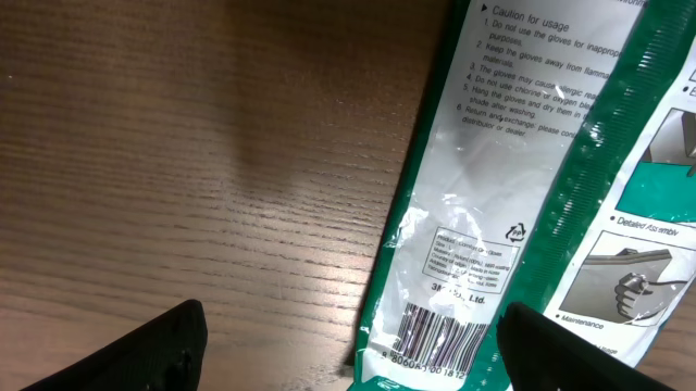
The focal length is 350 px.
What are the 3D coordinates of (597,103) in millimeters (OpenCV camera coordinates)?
(84, -32, 119)

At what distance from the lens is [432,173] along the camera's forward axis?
5.29 inches

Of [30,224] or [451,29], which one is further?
[30,224]

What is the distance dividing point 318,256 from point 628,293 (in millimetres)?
130

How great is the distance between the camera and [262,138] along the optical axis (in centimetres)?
13.6

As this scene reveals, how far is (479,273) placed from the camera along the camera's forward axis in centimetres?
14.5

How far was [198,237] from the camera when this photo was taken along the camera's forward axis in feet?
0.490

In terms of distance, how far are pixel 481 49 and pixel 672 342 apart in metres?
0.181

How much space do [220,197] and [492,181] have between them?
0.107 metres

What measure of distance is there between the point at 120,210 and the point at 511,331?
0.491ft

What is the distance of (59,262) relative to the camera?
0.500 ft

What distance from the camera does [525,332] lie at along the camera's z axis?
8.0cm

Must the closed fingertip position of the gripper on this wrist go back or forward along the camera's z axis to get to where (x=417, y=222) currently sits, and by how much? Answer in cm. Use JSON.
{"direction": "forward", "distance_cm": 4.7}

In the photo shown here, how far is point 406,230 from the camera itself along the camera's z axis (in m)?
0.144

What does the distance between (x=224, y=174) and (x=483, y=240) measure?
0.106 m

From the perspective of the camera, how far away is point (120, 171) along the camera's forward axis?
13.9cm

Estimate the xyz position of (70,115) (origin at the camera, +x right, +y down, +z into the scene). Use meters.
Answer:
(-0.105, -0.030, 0.131)

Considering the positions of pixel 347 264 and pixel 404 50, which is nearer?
pixel 404 50

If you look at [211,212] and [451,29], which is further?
[211,212]

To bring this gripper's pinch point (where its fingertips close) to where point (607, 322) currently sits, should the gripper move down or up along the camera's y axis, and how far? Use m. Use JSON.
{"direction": "down", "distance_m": 0.021}

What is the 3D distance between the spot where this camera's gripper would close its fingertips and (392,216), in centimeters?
6.0

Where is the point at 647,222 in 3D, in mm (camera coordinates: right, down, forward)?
(113, 10, 133)

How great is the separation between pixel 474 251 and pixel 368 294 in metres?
0.050

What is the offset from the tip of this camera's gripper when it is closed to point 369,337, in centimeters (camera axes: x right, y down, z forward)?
(1.0, 3.1, 6.6)

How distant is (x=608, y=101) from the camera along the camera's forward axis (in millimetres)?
119
